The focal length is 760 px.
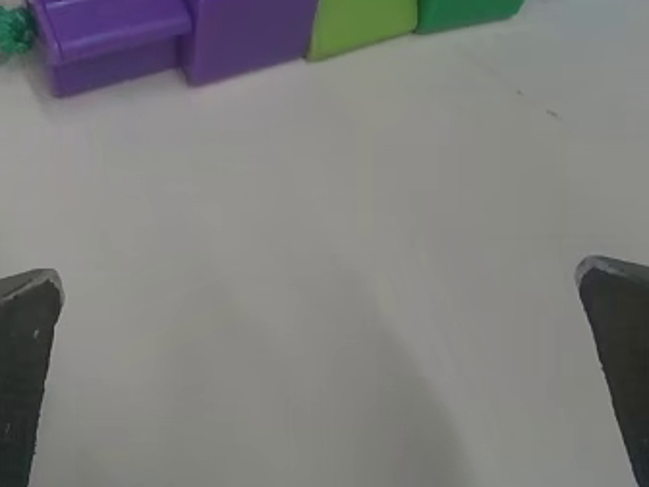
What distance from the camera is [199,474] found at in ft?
0.445

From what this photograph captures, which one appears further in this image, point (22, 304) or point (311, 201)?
point (311, 201)

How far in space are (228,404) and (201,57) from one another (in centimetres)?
8.0

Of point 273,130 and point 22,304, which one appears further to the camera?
point 273,130

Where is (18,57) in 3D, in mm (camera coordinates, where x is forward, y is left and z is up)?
(174, 73, 44)

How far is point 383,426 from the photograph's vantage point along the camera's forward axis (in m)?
0.148

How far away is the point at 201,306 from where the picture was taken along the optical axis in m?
0.152

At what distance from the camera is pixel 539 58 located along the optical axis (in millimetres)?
208

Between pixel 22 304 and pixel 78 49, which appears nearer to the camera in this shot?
pixel 22 304

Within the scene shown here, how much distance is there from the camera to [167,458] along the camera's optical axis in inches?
5.32

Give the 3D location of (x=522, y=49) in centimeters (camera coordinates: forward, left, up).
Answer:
(20.8, -5.3, 5.2)

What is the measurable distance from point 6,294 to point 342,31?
0.131 m

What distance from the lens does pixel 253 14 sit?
0.171m

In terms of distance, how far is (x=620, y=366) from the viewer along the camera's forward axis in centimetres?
9.6

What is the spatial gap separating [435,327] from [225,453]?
0.050 m

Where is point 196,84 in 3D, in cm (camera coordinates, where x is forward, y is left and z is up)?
(18.0, 3.1, 3.8)

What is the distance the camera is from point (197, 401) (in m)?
0.142

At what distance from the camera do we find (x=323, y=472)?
14.2 cm

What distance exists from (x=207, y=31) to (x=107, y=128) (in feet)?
0.104
